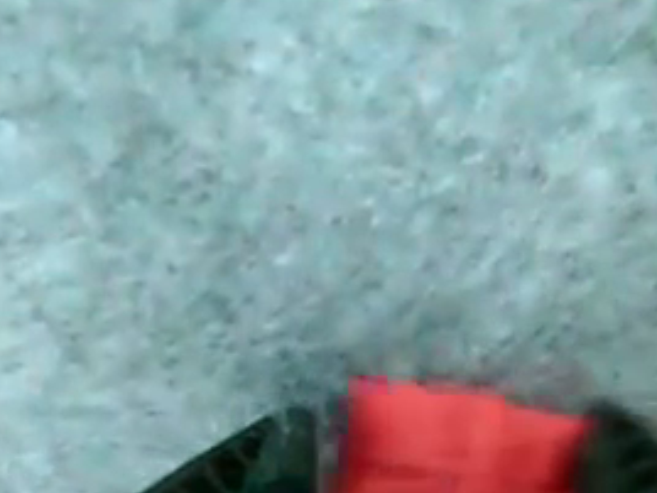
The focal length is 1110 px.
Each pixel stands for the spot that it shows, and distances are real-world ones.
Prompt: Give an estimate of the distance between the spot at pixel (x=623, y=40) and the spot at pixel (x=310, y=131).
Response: 3.1 cm.

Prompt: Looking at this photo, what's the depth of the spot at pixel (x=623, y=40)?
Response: 10.7 cm.

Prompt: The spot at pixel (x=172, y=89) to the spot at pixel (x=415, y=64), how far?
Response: 2.4 cm.

